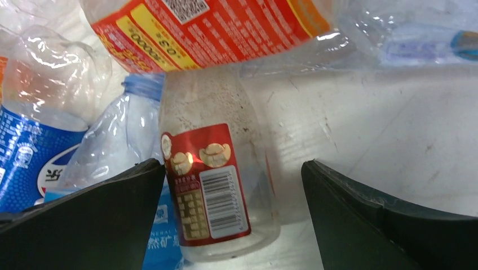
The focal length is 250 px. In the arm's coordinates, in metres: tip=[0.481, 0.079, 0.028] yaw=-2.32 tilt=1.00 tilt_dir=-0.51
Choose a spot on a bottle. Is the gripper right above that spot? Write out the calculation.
Bottle: pixel (213, 150)
Spot straight below the gripper: (232, 164)
Gap right in the picture ≈ 0.002 m
Gap up in the picture ≈ 0.008 m
Picture right, in the arm's axes = (cos(yaw), sin(yaw)) = (cos(-2.32), sin(-2.32)) = (-0.681, -0.732)
Picture up, in the arm's axes = (-sin(yaw), cos(yaw)) = (0.732, -0.681)
Move = gap right × picture right + gap up × picture up = 0.002 × (-0.681, -0.732) + 0.008 × (0.732, -0.681) = (0.004, -0.007) m
Target = tip + move = (0.481, 0.079) + (0.004, -0.007) = (0.485, 0.072) m
Distance to move = √(0.004² + (-0.007)²) = 0.008 m
Lined up (within 0.02 m)? 0.008 < 0.02, so yes
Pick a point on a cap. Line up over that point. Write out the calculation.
Cap: pixel (141, 84)
Spot straight below the gripper: (232, 164)
Gap right in the picture ≈ -0.065 m
Gap up in the picture ≈ 0.054 m
Picture right, in the arm's axes = (cos(yaw), sin(yaw)) = (cos(-2.32), sin(-2.32)) = (-0.681, -0.732)
Picture up, in the arm's axes = (-sin(yaw), cos(yaw)) = (0.732, -0.681)
Move = gap right × picture right + gap up × picture up = -0.065 × (-0.681, -0.732) + 0.054 × (0.732, -0.681) = (0.084, 0.011) m
Target = tip + move = (0.481, 0.079) + (0.084, 0.011) = (0.565, 0.090) m
Distance to move = √(0.084² + 0.011²) = 0.085 m
Lined up to begin with (within 0.02 m)? 0.085 ≥ 0.02, so no
